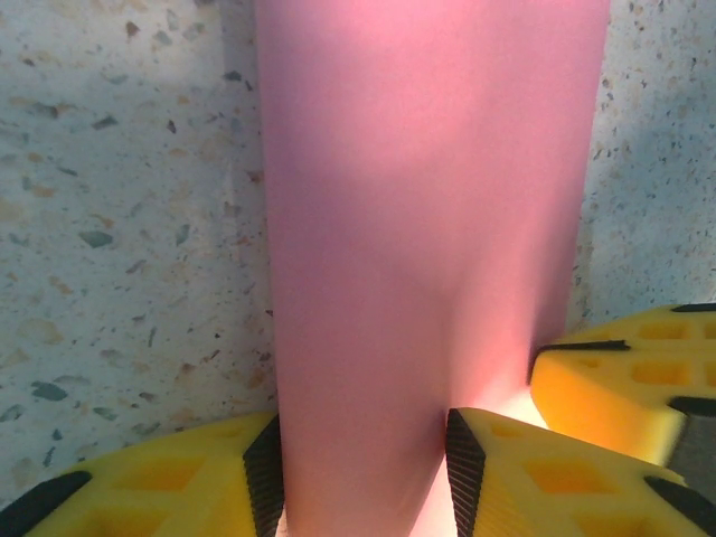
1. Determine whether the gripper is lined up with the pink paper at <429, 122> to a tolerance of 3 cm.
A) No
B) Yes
A) No
